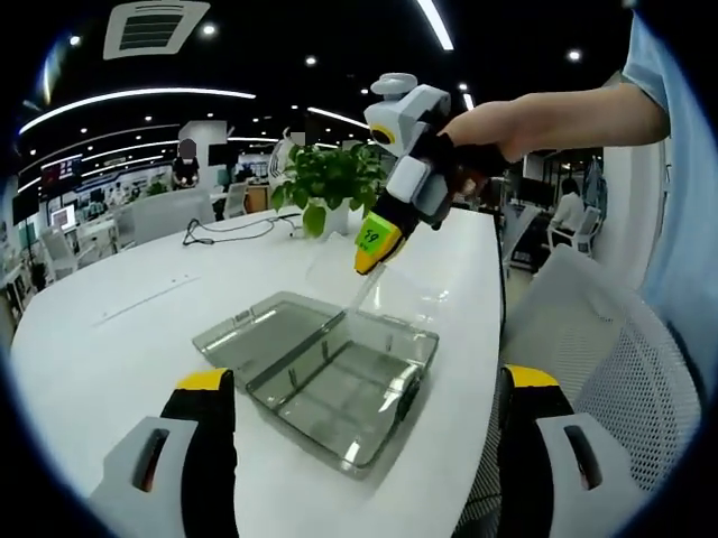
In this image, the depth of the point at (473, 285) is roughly 449mm.
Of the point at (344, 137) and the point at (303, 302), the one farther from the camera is the point at (344, 137).
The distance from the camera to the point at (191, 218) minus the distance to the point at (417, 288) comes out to 480mm.
